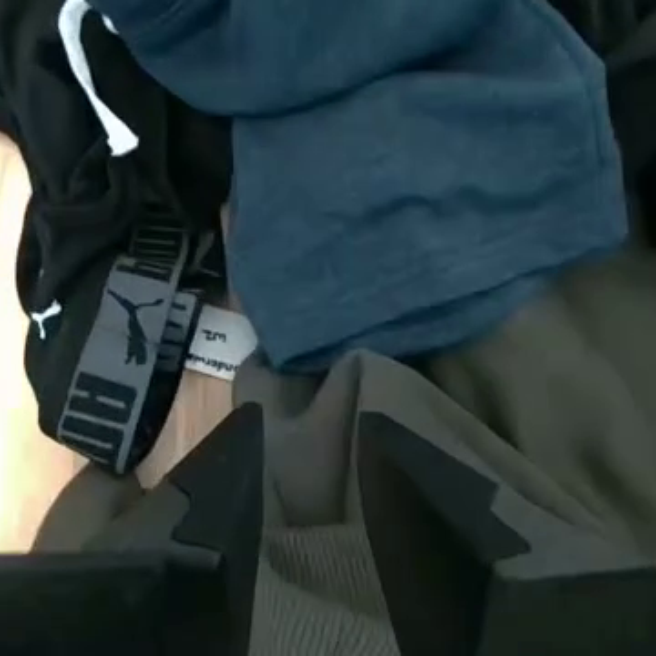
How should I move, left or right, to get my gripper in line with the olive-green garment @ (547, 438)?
Right, I think.
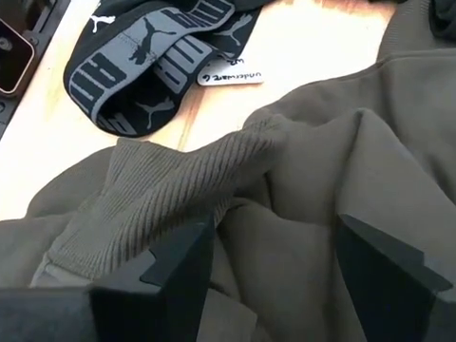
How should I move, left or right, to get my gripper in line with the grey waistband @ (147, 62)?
Left, I think.
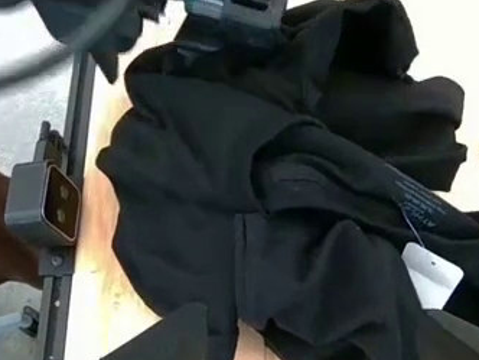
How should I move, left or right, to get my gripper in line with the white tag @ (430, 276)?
Right, I think.
